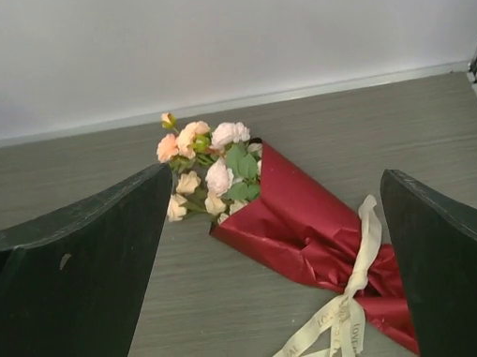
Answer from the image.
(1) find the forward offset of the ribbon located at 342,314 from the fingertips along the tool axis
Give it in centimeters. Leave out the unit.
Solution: 4.7
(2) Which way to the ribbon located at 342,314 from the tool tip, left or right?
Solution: right
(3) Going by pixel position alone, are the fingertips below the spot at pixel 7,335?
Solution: no
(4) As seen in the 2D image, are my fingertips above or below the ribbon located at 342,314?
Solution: above
